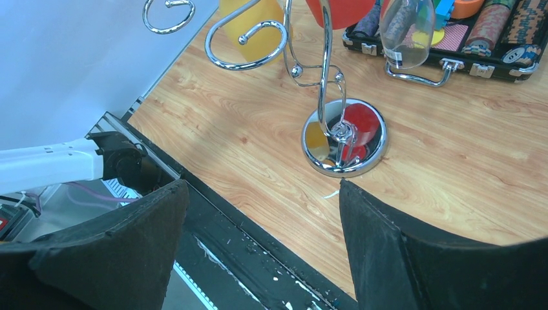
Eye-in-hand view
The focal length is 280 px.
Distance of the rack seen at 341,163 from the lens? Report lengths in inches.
The rack seen at 341,163 sits about 17.8 in away.

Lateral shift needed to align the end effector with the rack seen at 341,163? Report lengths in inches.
4.7 in right.

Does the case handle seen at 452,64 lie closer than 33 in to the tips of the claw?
Yep.

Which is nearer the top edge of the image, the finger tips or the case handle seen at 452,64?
The case handle seen at 452,64 is nearer the top of the image than the finger tips.

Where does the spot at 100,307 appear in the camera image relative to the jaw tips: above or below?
In the camera image, the spot at 100,307 is below the jaw tips.

